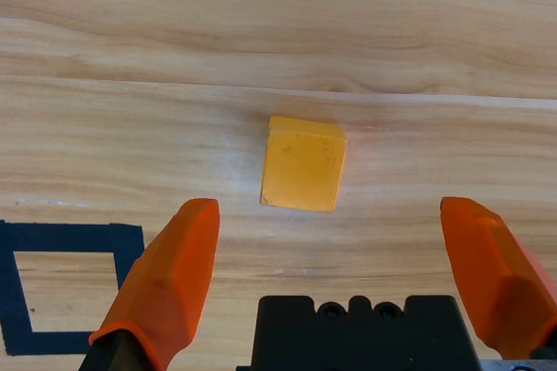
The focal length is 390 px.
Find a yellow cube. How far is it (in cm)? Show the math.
Pixel: (304, 163)
Edges: (264, 159), (342, 170)
Size in pixels = √((342 - 264)² + (170 - 159)²) = 79 px
Real size ≈ 3.9 cm
Distance from the camera = focal length × real size / size in pixels = 390 × 3.9 / 79 = 19.3 cm
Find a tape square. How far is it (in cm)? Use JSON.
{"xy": [10, 286], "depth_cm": 25.1}
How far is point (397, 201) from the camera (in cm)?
24.4
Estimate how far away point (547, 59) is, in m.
0.22
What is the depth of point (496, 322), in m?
0.11
